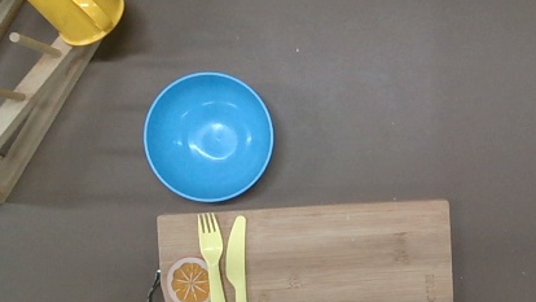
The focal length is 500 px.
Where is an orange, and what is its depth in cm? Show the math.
Pixel: (189, 283)
Edges: (168, 283), (209, 283)
Size in the image = 209 - 168 = 41 px
Actual size: about 4.6 cm
Distance = focal length * actual size / size in the image = 500 * 4.6 / 41 = 56.1 cm
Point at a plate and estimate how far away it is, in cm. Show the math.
Pixel: (209, 128)
Edges: (144, 137), (272, 137)
Size in the image = 272 - 144 = 128 px
Actual size: about 13.6 cm
Distance = focal length * actual size / size in the image = 500 * 13.6 / 128 = 53.1 cm
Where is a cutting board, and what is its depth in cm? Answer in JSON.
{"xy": [350, 280], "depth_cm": 56.8}
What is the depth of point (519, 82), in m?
0.58
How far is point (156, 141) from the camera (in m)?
0.54
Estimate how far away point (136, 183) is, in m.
0.58
